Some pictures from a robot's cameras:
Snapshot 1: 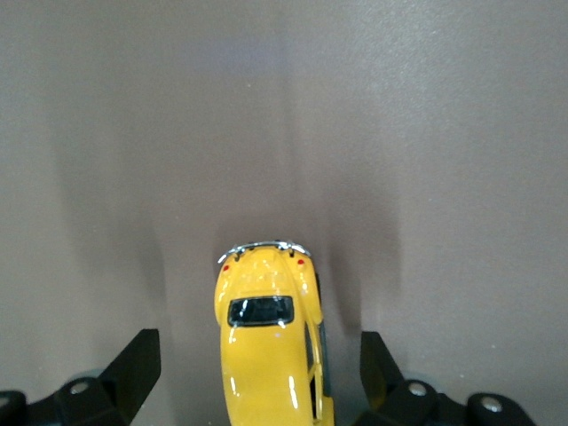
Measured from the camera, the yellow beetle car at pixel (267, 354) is 12.8 cm away.
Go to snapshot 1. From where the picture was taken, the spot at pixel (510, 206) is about 14.8 cm away.
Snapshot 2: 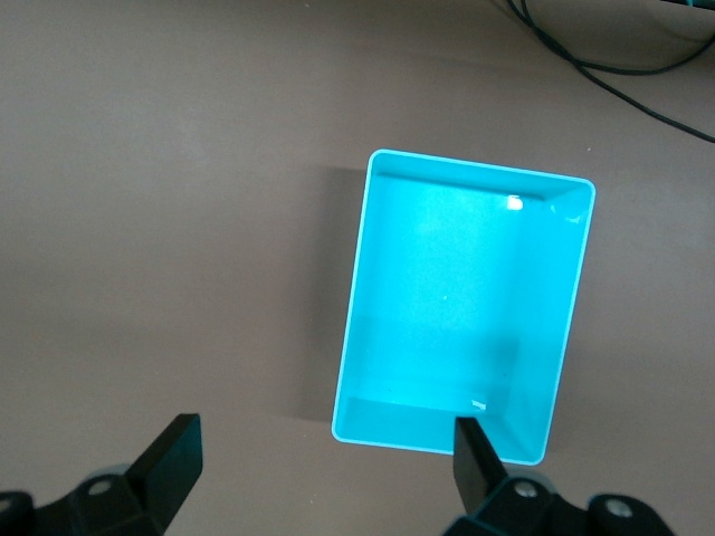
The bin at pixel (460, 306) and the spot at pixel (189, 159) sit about 39.6 cm from each other.
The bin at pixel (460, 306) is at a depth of 56.4 cm.
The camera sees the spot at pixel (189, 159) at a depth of 54.5 cm.
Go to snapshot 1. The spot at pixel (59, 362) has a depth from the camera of 18.1 cm.
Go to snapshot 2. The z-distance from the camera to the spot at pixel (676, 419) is 58.3 cm.
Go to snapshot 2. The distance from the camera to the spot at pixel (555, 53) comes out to 53.7 cm.
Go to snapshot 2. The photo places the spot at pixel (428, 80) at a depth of 53.8 cm.
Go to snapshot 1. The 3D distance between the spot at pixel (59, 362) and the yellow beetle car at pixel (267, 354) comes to 12.8 cm.
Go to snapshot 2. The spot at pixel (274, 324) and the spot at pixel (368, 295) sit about 12.9 cm from each other.
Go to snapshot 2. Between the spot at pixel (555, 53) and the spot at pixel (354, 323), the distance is 42.5 cm.
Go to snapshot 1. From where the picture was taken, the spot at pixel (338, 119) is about 15.1 cm away.
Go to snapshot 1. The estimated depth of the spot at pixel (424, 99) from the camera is 14.7 cm.
